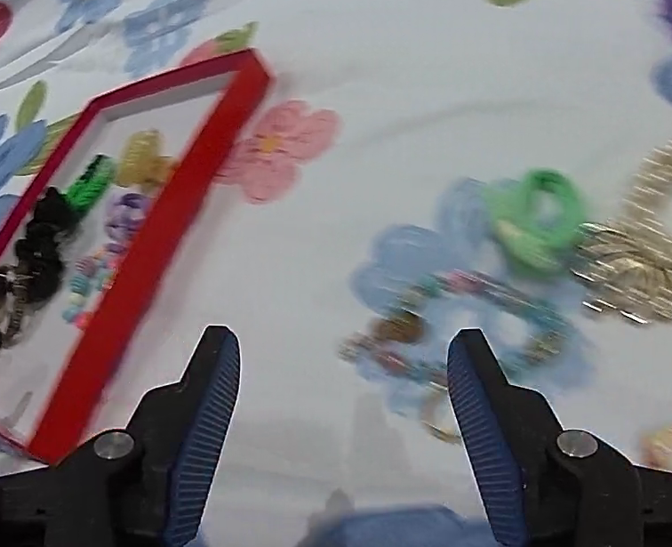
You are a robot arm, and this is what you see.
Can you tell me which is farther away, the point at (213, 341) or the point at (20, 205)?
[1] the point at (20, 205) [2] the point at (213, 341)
1
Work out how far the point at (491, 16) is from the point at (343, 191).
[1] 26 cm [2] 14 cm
2
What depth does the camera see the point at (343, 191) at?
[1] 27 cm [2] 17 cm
1
